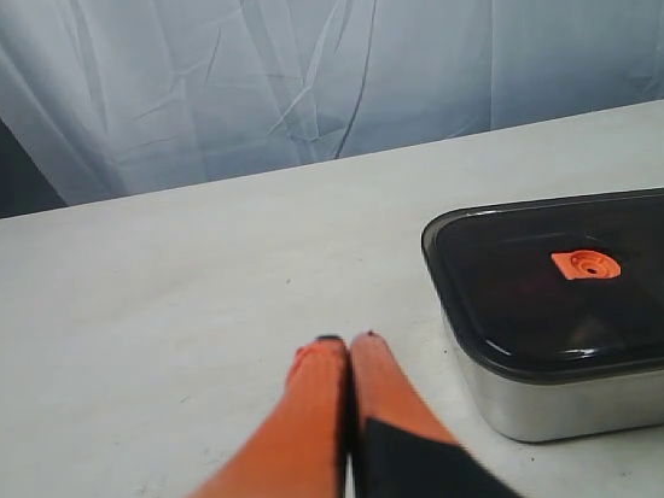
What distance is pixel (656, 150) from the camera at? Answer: 645 millimetres.
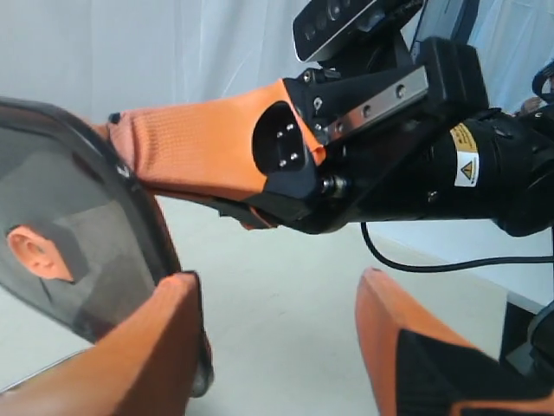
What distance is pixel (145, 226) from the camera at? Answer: 167 millimetres.
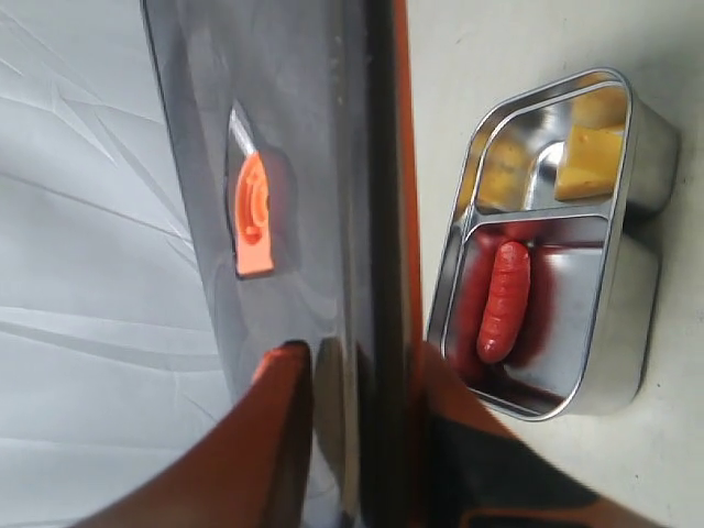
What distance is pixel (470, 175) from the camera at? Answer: 436 millimetres.
